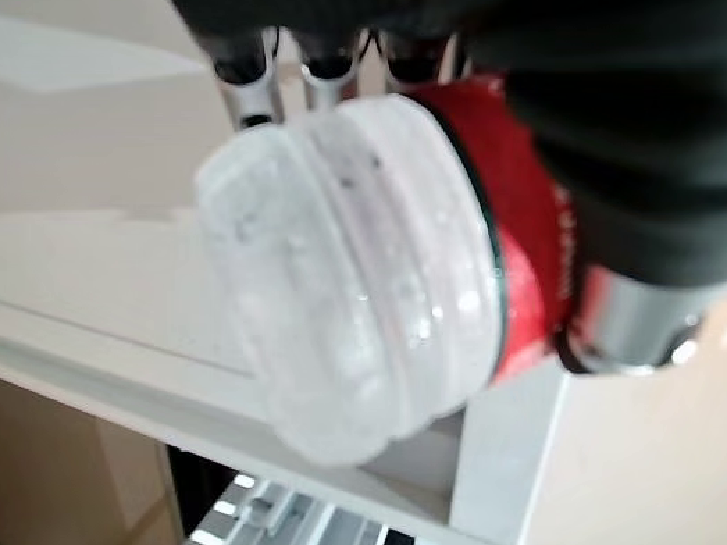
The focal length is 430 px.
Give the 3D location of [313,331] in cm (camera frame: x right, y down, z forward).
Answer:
(-0.8, 1.0, 7.2)

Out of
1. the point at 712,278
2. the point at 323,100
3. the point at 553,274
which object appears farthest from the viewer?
the point at 323,100

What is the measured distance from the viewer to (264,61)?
4.91 inches

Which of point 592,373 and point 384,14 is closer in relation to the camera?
point 384,14

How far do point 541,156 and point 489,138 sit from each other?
0.016 meters

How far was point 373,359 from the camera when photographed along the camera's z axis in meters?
0.071

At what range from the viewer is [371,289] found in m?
0.069

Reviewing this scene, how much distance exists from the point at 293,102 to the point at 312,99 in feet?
0.249

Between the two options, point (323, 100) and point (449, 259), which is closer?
point (449, 259)

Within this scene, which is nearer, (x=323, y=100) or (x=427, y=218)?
(x=427, y=218)

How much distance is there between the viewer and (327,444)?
0.080 m

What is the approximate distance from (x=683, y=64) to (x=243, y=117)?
11.9cm

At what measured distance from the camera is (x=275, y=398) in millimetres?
79

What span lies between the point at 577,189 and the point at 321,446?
62mm

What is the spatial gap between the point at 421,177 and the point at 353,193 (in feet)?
0.040

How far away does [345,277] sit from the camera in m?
0.069

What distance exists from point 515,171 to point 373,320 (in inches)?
1.49

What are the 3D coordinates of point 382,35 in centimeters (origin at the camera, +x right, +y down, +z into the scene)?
(0.5, -6.2, 11.8)

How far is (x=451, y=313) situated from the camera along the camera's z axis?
7.3 cm

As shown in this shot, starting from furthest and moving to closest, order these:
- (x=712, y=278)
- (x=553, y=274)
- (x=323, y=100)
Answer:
1. (x=323, y=100)
2. (x=553, y=274)
3. (x=712, y=278)

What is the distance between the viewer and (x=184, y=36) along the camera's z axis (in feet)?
0.819

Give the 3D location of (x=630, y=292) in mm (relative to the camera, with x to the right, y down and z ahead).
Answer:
(43, 3, 69)

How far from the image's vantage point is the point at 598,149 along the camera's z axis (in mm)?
55
